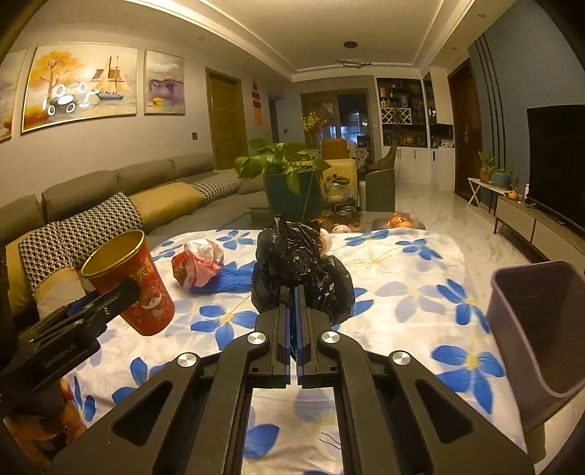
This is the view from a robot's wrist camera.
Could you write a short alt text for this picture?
Black robotic gripper arms reach over a table with a blue floral cloth in a living room.

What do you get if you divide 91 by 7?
13

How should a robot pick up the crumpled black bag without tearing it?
Pinch it gently and lift slowly

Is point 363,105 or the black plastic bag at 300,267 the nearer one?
The black plastic bag at 300,267

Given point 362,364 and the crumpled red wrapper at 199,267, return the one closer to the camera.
Point 362,364

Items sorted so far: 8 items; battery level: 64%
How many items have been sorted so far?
So far, 8 items have been sorted.

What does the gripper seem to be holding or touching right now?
A crumpled black plastic bag

